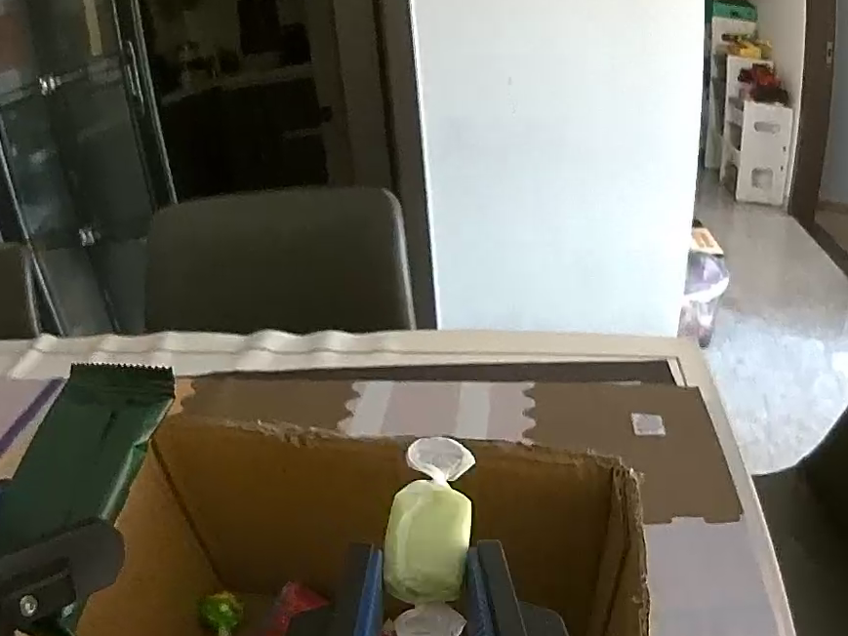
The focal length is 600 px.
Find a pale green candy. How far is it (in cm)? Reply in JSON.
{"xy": [423, 551], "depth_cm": 12.0}
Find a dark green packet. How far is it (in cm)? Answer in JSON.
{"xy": [81, 463], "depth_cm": 15.5}
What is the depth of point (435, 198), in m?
1.275
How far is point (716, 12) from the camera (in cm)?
285.1
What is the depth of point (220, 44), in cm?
300.0
